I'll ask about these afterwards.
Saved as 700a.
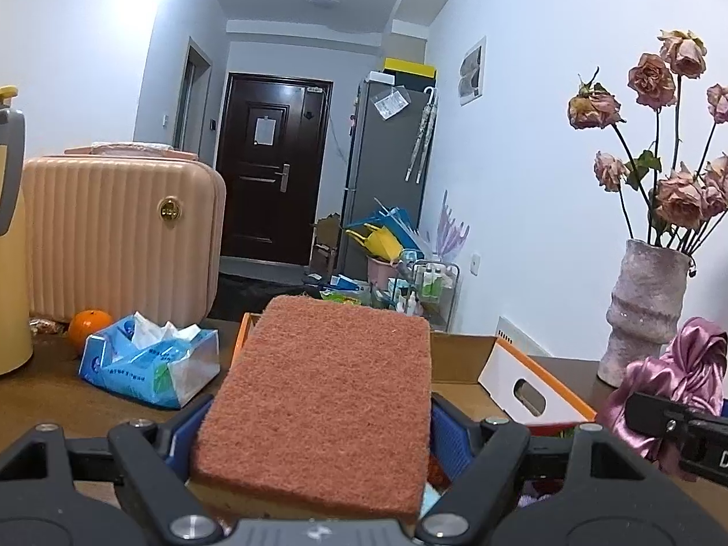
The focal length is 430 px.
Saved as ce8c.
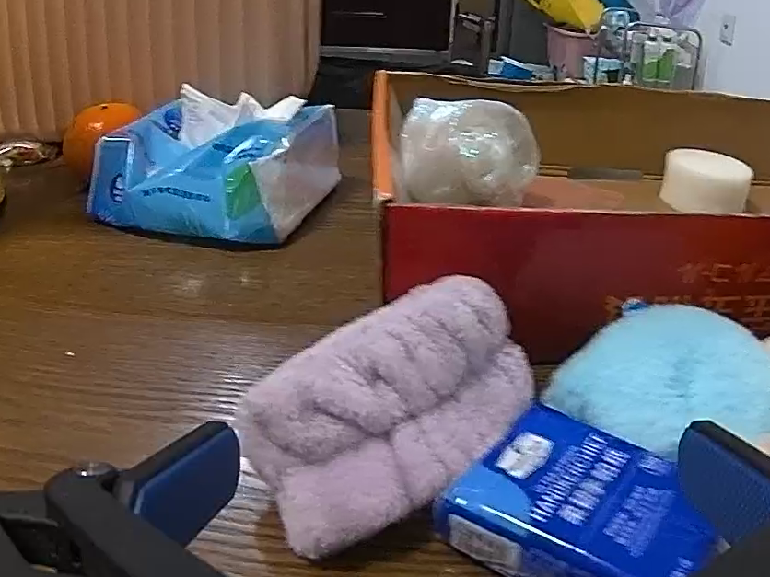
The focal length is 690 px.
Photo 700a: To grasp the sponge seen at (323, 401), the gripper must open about 2.6 inches.
